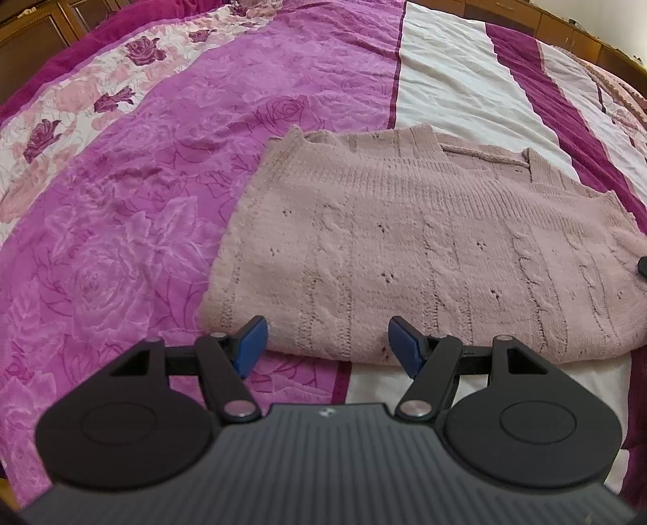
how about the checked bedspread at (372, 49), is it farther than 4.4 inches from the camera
checked bedspread not found

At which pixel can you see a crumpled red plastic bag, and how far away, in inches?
not in the image

From where this photo was taken, how far away is the pink knitted sweater at (425, 250) in inches? Round it. Number only.
8

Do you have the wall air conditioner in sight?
no

Camera-to-bedspread at (142, 193) range in inches? Round it. Number only.
10

